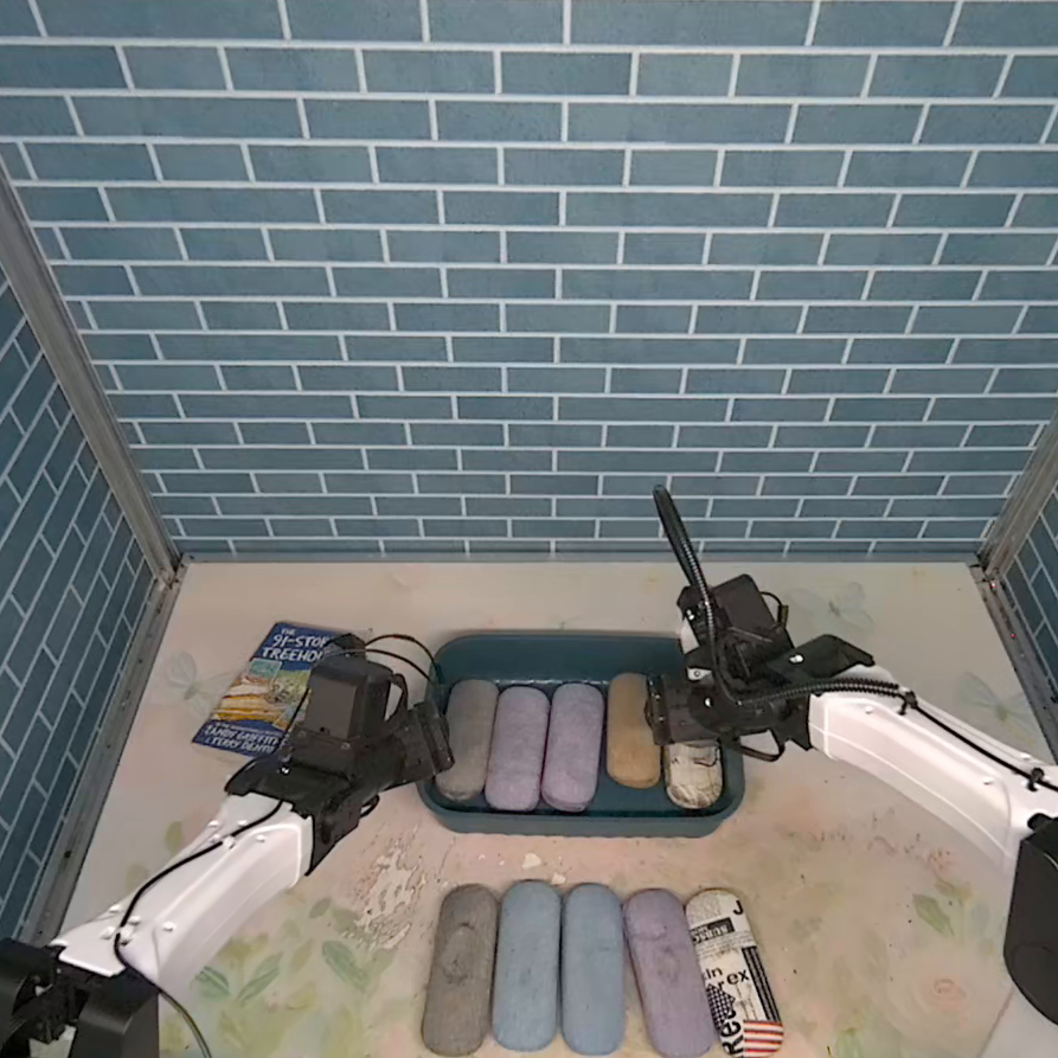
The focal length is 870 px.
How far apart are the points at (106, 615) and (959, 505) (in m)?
1.153
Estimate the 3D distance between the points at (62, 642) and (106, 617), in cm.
10.2
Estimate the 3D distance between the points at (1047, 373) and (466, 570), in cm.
78.5
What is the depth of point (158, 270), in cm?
94.7
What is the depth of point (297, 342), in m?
1.015
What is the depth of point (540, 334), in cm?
100.2
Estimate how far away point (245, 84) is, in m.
0.808
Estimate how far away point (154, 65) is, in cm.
79.5
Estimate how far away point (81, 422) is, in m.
1.058
